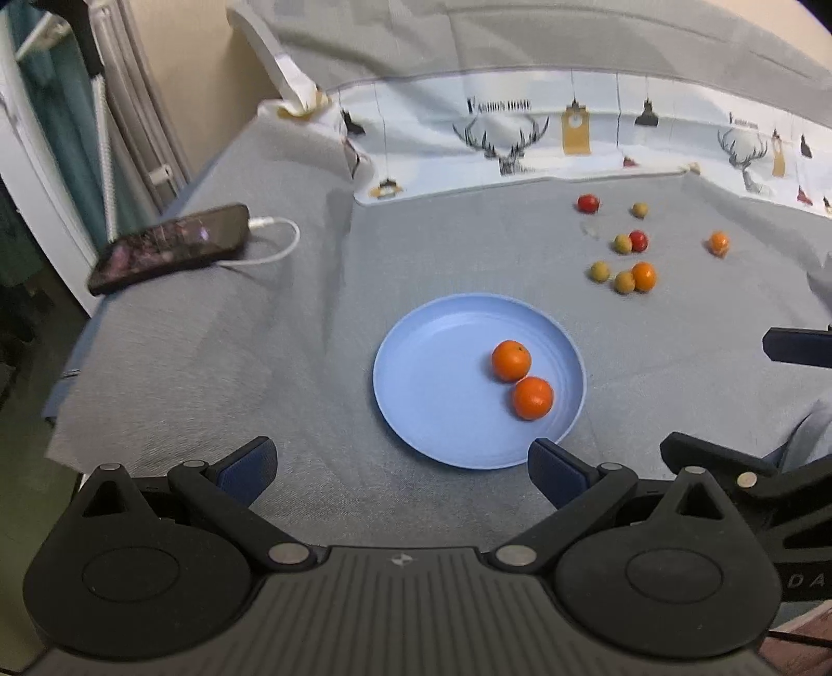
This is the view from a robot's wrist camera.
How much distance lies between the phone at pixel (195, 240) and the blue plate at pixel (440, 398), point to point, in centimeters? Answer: 26.3cm or so.
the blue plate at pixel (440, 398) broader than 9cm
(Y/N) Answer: Y
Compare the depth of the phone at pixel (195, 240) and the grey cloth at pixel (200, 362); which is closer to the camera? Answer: Closer: the grey cloth
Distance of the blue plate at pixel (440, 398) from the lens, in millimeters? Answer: Roughly 356mm.
